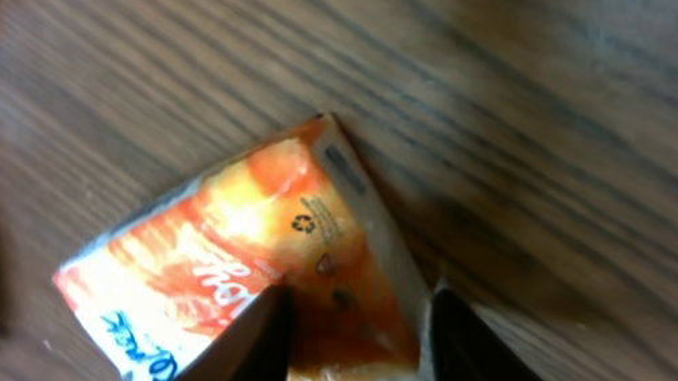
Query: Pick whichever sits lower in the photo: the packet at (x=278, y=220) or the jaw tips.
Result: In the photo, the jaw tips appear lower than the packet at (x=278, y=220).
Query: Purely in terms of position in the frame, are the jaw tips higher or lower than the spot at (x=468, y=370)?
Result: In the frame, the jaw tips appear higher than the spot at (x=468, y=370).
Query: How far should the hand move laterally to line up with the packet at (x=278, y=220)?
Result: Roughly 1.7 centimetres to the left.
